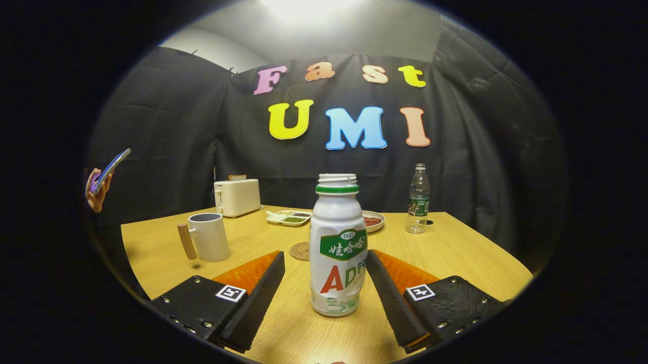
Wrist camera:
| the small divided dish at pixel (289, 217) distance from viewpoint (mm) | 633 |
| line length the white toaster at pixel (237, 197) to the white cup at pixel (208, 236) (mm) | 446 |
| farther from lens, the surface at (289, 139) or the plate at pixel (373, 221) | surface at (289, 139) |
